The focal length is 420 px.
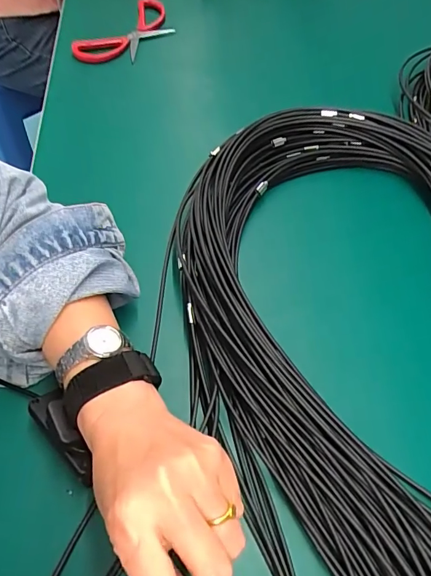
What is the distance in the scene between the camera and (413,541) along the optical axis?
11.19 inches

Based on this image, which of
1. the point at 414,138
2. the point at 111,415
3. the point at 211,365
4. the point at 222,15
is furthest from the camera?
the point at 222,15

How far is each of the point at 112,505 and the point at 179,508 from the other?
3.1cm

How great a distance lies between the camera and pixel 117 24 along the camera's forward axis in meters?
0.845

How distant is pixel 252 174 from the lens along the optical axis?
0.451 metres

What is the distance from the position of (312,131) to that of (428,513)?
38.4 centimetres

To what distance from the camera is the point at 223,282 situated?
356mm

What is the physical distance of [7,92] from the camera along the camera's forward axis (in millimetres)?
953

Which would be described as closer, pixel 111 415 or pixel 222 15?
pixel 111 415

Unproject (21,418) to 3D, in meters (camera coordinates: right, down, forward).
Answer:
(-0.150, 0.101, 0.327)

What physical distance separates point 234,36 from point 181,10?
14.6cm

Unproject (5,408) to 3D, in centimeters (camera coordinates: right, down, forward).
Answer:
(-16.3, 9.3, 33.0)

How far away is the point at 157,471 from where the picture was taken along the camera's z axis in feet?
0.659

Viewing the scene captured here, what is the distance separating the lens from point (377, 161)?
1.550 ft

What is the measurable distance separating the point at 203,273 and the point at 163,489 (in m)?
0.200

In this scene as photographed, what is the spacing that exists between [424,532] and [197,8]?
0.830 m

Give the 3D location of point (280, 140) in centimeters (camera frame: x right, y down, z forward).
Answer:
(7.3, -16.5, 47.2)

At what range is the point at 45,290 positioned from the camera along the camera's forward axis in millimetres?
292

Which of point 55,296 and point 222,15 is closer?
point 55,296

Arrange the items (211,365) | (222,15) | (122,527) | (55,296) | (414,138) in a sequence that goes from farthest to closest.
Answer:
(222,15) → (414,138) → (211,365) → (55,296) → (122,527)

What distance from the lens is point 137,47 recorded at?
604mm

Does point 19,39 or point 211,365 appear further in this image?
point 19,39

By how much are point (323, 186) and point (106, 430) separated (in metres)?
0.341
